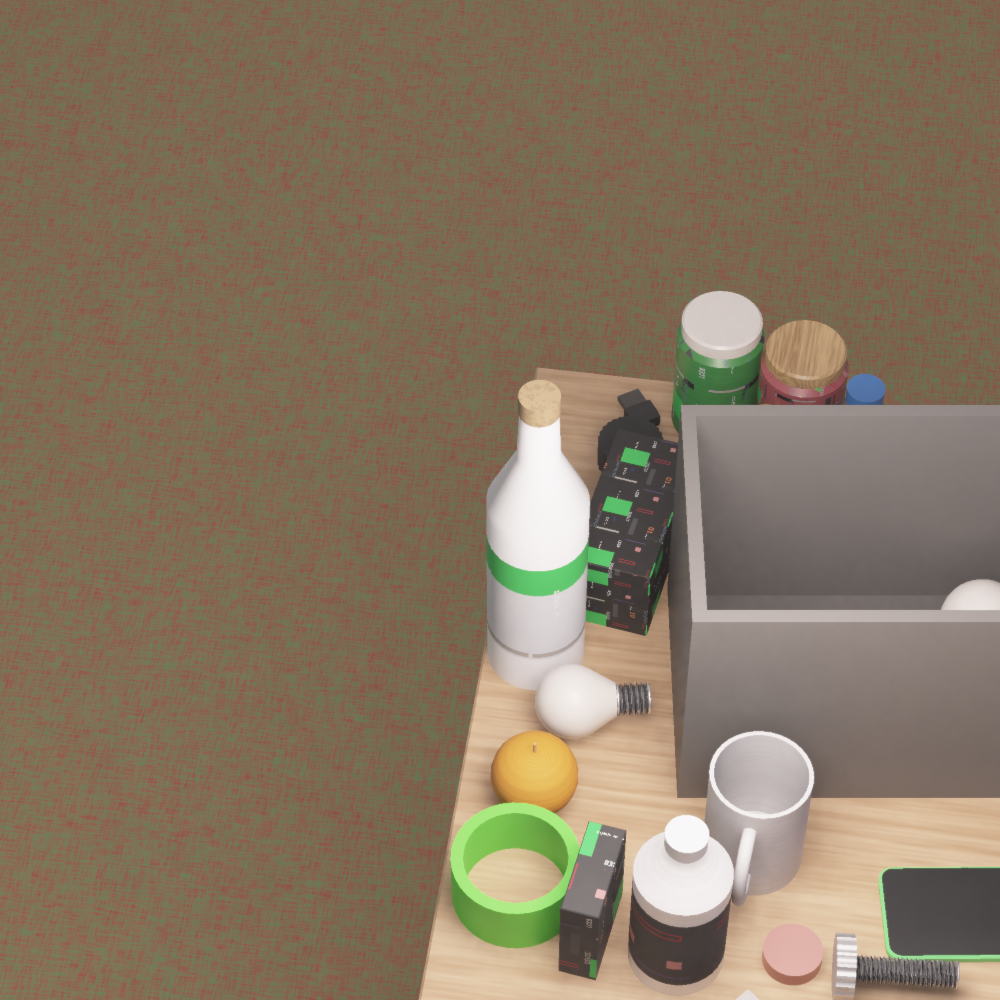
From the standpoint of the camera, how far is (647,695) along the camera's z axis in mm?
2115

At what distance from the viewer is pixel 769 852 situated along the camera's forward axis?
2.003m

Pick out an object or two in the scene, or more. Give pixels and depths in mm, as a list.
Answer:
- cap (792, 954): 2000 mm
- bolt (884, 969): 1975 mm

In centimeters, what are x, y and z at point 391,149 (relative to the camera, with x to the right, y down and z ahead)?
(-15.2, -49.0, 390.1)

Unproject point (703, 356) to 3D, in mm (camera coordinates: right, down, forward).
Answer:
(163, -115, 2238)

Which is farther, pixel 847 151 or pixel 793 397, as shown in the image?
pixel 847 151

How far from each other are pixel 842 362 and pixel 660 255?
5.158 feet

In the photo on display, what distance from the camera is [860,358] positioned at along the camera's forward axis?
143.68 inches

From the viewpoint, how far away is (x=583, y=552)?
2.065 metres

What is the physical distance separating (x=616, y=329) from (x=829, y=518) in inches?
61.43

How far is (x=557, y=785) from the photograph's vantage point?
6.729 ft

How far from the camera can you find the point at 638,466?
2210 millimetres

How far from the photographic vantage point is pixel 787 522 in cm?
214.8

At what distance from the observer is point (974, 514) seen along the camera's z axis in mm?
2140

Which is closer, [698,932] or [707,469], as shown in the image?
[698,932]

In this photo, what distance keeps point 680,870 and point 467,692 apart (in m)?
1.419

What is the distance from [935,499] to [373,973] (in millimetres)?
1176

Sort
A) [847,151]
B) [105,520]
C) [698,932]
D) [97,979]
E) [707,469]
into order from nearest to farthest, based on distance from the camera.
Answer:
1. [698,932]
2. [707,469]
3. [97,979]
4. [105,520]
5. [847,151]
